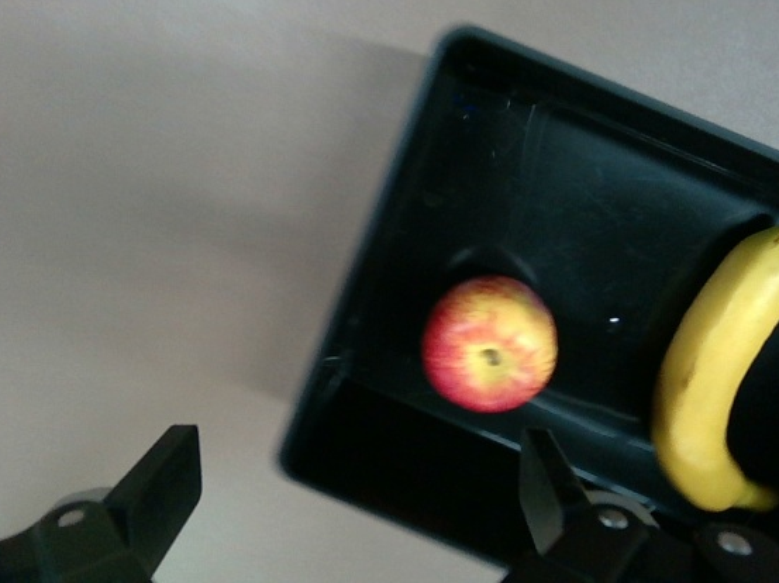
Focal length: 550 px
**Question:** Do you know how wide the red-and-yellow apple is, in cm?
**Answer:** 7

**Question:** What's the distance from my viewpoint to the red-and-yellow apple, in cm?
**Answer:** 29

